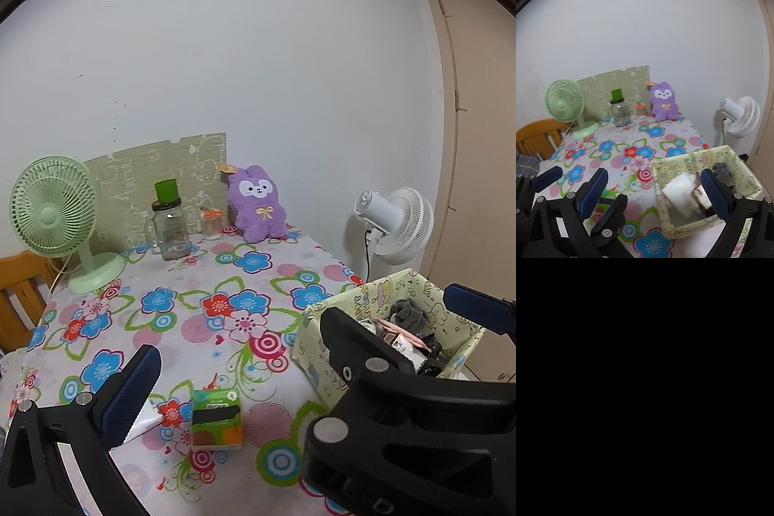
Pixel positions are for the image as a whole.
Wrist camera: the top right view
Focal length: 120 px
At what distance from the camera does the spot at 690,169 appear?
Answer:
0.266 metres.
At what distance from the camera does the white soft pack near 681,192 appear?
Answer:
0.217 metres.
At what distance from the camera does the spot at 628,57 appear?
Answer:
0.594 metres.
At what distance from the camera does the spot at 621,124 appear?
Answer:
0.622 metres.
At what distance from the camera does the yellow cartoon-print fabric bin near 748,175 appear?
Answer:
0.169 metres.
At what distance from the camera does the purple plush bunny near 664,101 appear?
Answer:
0.605 metres.
